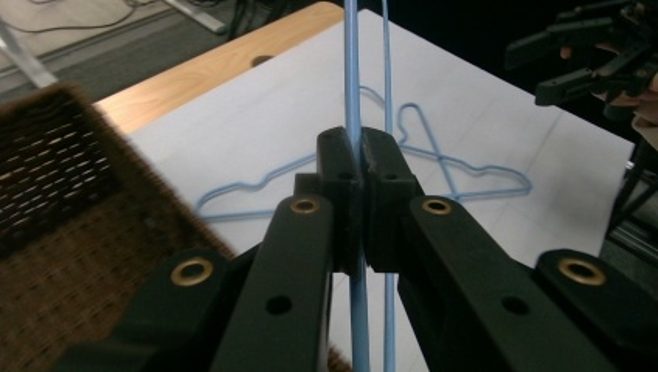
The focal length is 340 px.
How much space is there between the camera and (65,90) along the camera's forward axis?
263mm

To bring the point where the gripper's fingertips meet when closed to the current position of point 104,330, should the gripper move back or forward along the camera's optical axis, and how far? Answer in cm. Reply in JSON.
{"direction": "forward", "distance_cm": 16.0}

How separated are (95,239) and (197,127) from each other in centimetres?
16.8

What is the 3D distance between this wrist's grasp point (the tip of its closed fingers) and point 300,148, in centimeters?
31.4

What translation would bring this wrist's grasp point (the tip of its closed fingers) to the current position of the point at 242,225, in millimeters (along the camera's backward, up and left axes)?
(-235, -45, 92)

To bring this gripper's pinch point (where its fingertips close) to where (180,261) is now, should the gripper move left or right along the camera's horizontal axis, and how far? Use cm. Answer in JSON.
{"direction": "left", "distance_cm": 3.3}

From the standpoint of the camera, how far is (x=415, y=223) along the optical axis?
2.98 inches

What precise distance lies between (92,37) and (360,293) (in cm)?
194.3

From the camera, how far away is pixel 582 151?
479 millimetres

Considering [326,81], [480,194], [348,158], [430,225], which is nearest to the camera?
[430,225]

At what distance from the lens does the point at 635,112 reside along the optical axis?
336 millimetres

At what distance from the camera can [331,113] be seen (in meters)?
0.460

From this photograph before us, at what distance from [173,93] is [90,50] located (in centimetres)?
140.0

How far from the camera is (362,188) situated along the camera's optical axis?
0.092 m

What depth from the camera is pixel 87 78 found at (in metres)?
1.380

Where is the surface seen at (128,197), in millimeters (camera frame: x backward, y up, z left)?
(-337, -11, 202)

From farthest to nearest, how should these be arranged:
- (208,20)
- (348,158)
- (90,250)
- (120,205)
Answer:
(208,20) → (120,205) → (90,250) → (348,158)

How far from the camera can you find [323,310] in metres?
0.054

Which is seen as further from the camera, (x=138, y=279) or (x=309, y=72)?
(x=309, y=72)

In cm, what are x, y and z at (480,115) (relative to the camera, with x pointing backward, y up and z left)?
(-49.8, 10.5, -22.4)

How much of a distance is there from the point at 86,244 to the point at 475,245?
0.350 m

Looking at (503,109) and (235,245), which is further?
(503,109)

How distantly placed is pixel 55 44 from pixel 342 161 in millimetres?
1936

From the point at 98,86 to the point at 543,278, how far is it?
1.682 metres

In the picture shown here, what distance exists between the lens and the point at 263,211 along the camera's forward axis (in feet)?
1.163

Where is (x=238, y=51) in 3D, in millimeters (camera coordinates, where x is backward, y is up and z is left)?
(-550, 221, 149)

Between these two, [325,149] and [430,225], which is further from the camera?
[325,149]
